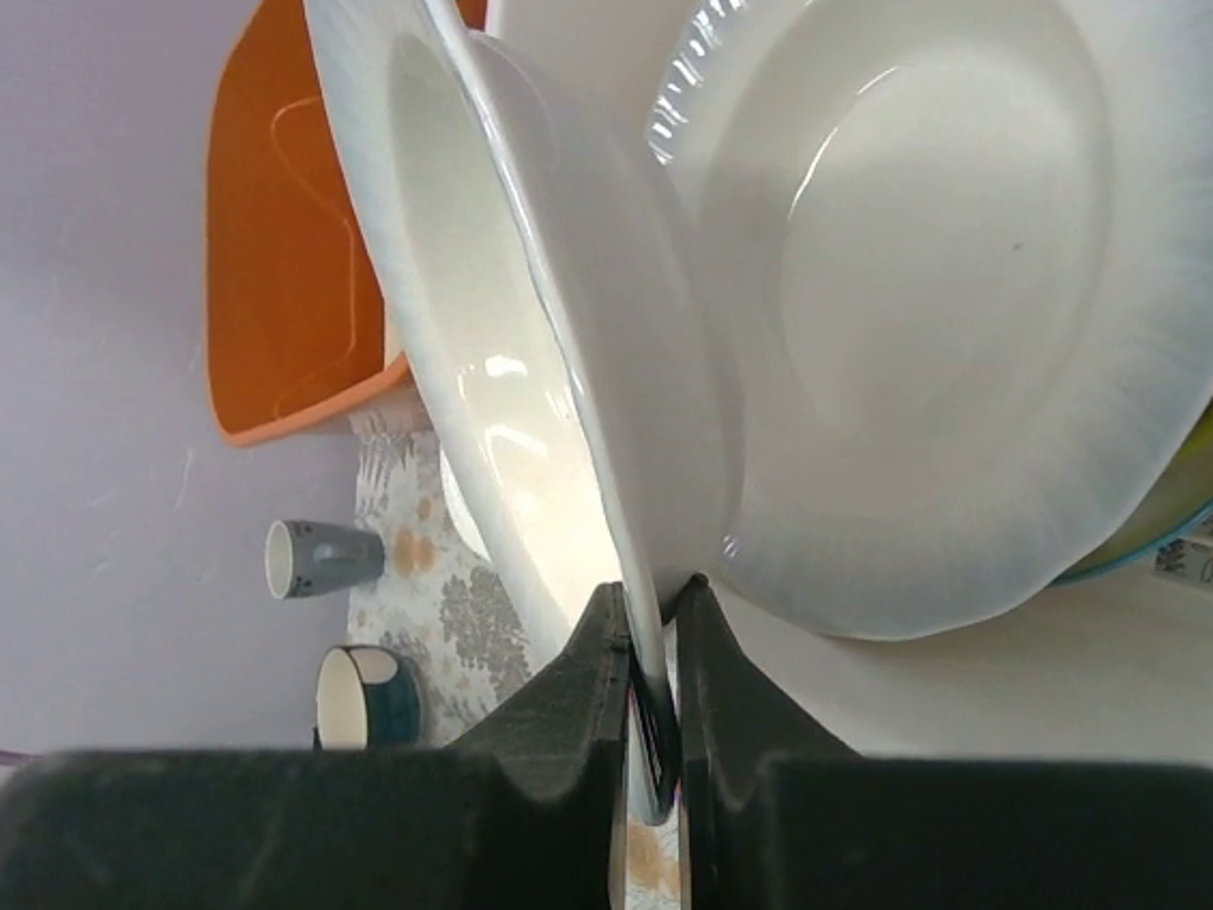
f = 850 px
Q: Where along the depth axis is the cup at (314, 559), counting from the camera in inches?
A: The camera's distance to the cup at (314, 559) comes out to 28.4 inches.
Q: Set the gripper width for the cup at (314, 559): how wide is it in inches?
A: In reality, the cup at (314, 559) is 2.4 inches wide.
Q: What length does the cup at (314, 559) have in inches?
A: Measured along its longest side, the cup at (314, 559) is about 3.9 inches.
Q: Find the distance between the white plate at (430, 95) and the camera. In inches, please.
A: By my estimate, the white plate at (430, 95) is 6.9 inches from the camera.
